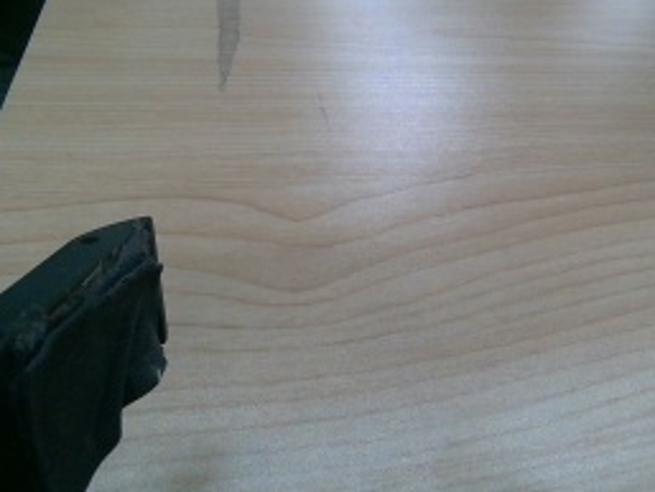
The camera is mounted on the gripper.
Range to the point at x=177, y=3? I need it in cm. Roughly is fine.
24
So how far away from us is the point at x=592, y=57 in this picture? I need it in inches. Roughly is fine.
9
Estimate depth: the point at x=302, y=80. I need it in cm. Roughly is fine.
21
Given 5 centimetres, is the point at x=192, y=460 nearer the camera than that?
Nope.
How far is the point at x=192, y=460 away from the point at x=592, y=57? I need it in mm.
224
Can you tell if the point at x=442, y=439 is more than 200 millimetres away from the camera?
Nope.
